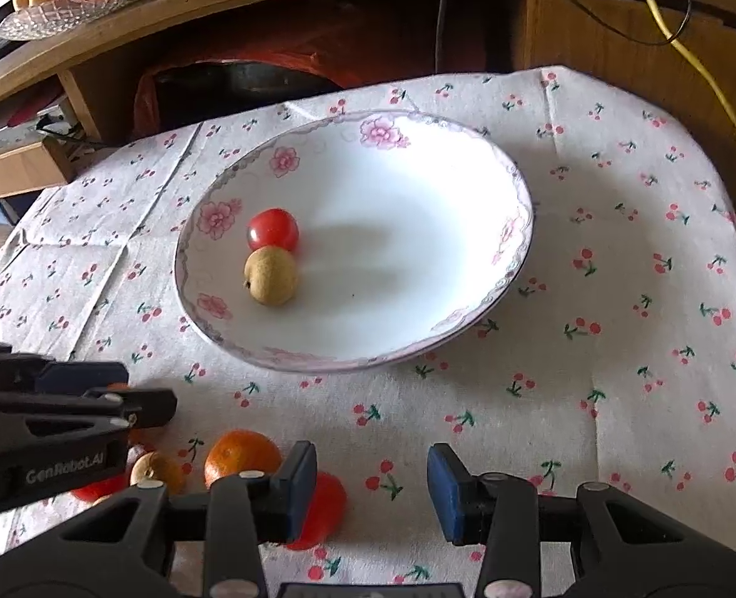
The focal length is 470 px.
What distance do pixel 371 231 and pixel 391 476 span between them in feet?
0.443

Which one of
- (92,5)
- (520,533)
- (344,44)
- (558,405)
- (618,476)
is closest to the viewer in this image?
(520,533)

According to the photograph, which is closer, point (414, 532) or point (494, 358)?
point (414, 532)

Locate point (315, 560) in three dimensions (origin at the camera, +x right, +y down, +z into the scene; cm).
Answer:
(-2.1, 10.4, 16.4)

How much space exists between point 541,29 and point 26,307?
0.437 metres

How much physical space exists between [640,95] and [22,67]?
1.716 ft

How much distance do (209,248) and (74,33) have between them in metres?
0.266

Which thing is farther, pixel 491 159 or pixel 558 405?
pixel 491 159

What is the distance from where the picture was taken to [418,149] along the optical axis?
0.906ft

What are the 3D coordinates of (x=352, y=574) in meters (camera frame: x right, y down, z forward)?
(-0.006, 0.107, 0.159)

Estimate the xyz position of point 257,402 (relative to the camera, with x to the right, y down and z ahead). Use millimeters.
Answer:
(-53, 49, 214)

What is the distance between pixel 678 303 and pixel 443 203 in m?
0.141

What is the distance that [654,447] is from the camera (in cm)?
16.4

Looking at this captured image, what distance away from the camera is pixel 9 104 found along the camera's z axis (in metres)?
0.440

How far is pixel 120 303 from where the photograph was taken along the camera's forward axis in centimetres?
27.1

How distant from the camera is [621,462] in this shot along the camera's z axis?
164 millimetres

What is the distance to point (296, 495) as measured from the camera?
0.098m

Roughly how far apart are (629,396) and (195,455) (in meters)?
0.202

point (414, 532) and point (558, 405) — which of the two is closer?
point (414, 532)

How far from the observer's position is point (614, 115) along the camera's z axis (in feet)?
0.899

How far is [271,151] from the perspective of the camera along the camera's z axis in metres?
0.285

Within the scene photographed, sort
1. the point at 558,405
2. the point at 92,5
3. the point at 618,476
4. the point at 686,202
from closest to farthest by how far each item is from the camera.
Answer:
the point at 618,476 < the point at 558,405 < the point at 686,202 < the point at 92,5

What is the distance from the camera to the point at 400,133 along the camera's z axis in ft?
0.917
